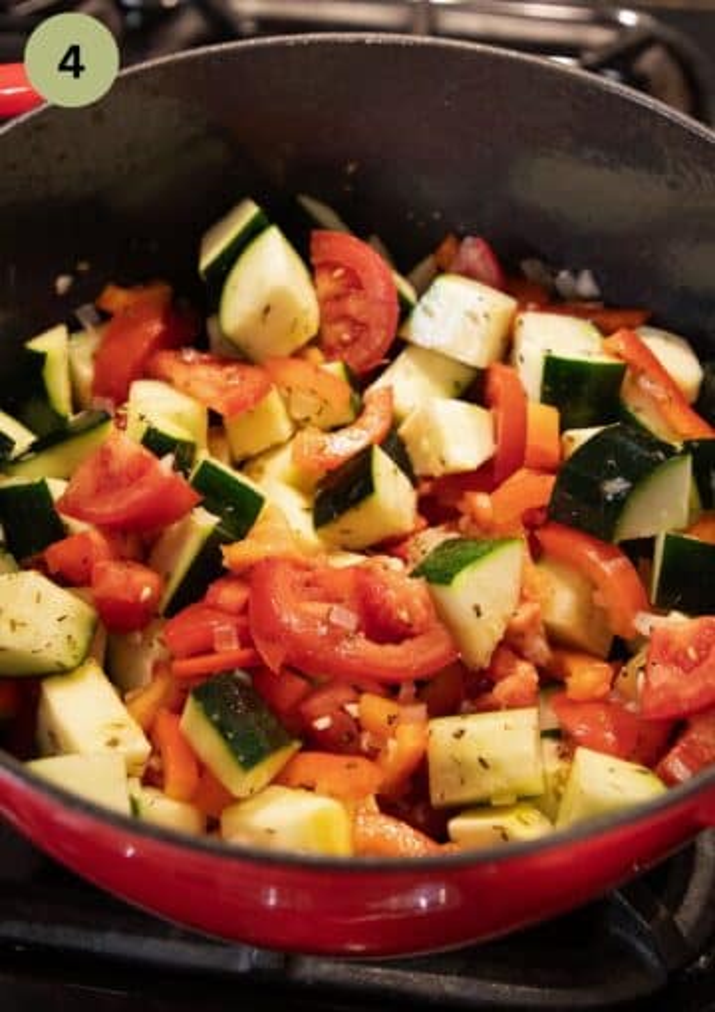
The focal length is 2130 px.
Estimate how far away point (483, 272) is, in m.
0.73
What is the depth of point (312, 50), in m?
0.70
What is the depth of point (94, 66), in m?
0.64
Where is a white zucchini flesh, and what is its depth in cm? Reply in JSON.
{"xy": [269, 300], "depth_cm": 69.5}
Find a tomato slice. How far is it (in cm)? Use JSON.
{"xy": [332, 628], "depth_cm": 62.0}
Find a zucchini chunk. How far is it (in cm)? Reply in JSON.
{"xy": [624, 487], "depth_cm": 65.8}
